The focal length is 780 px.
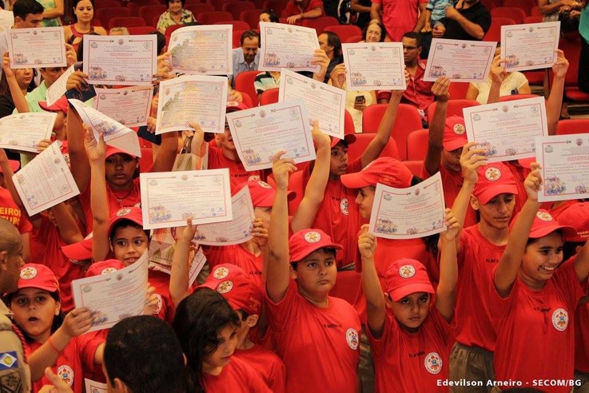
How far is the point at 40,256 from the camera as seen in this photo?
4.07m

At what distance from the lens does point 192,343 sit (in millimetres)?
2916

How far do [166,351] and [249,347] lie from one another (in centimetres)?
99

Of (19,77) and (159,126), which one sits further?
(19,77)

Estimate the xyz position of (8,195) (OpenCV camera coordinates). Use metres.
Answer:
(-1.49, 0.00, 4.05)

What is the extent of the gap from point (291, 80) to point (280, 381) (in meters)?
1.67

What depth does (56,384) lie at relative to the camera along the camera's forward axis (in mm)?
2539

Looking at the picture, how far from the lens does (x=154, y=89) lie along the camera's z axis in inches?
208

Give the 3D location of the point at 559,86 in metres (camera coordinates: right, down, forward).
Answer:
(1.63, -0.67, 4.78)

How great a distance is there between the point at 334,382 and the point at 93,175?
4.96ft

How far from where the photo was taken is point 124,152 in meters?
4.23

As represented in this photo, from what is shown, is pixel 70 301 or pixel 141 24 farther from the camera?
pixel 141 24

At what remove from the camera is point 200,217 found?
11.3ft

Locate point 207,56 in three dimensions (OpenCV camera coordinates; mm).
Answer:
(-505, -815, 4520)

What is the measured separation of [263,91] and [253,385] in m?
3.92

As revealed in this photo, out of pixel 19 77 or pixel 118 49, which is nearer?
pixel 118 49

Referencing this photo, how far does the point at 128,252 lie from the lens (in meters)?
3.70

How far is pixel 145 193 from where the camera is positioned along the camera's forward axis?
347 cm

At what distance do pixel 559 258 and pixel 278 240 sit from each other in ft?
4.50

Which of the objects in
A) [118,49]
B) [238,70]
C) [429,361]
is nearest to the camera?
[429,361]

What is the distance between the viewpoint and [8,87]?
5789 mm

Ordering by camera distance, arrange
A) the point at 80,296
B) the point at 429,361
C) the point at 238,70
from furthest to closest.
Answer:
the point at 238,70
the point at 429,361
the point at 80,296

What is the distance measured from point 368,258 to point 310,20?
600cm
